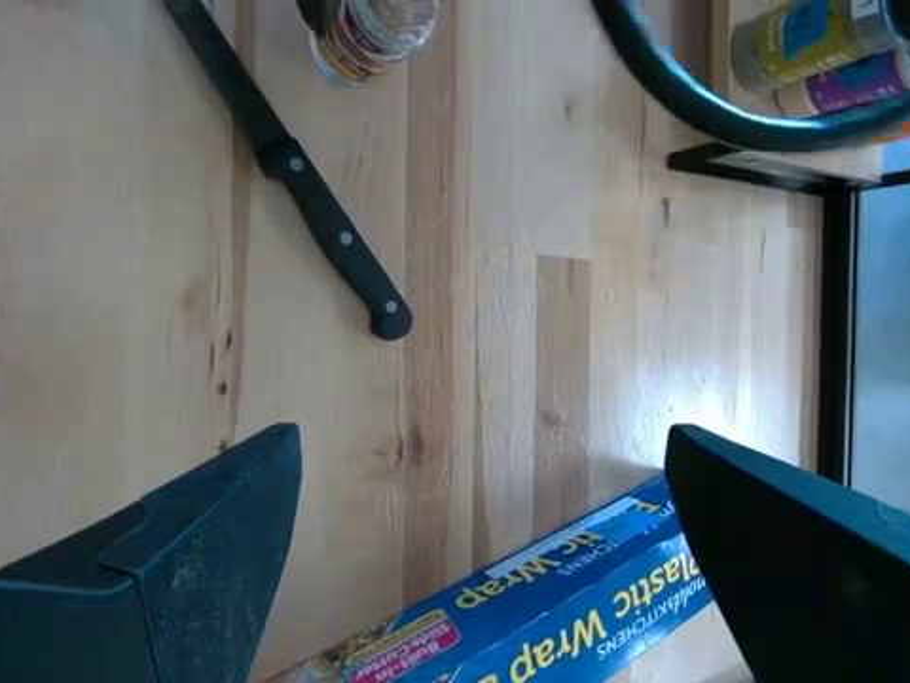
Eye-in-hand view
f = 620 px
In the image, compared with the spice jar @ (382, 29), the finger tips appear lower.
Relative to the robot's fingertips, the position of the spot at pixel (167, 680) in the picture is lower.
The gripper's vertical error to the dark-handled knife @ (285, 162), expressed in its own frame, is 35 mm up.
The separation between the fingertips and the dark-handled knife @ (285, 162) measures 202 mm.
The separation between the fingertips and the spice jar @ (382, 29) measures 191 mm.
